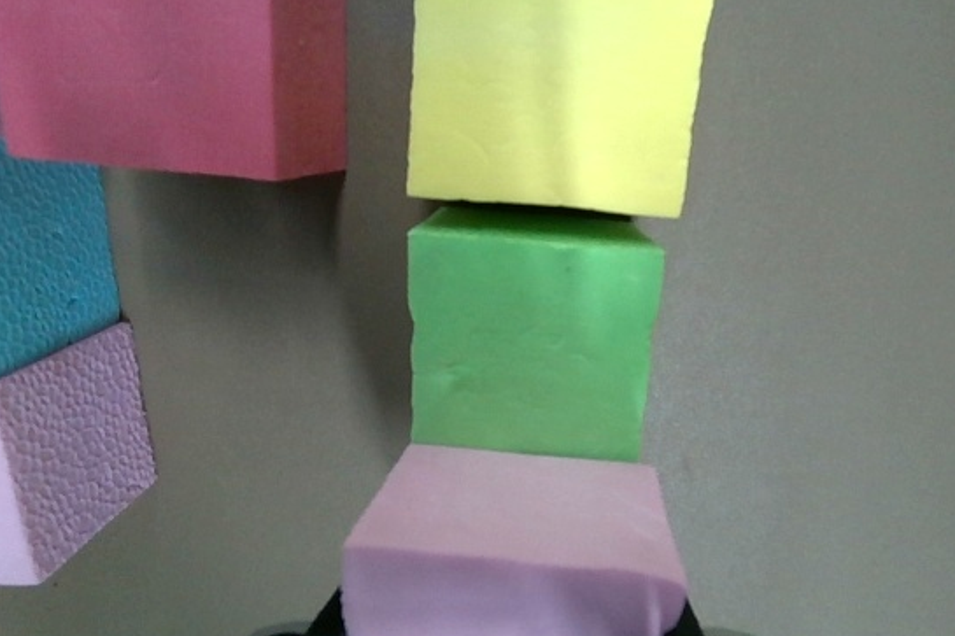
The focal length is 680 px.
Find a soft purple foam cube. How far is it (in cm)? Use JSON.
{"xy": [516, 582], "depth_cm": 12.8}
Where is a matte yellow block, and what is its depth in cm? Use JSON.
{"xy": [559, 35], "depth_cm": 14.3}
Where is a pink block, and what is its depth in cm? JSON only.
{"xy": [162, 48], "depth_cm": 14.1}
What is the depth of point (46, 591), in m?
0.253
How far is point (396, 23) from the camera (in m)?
0.195
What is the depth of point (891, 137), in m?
0.209
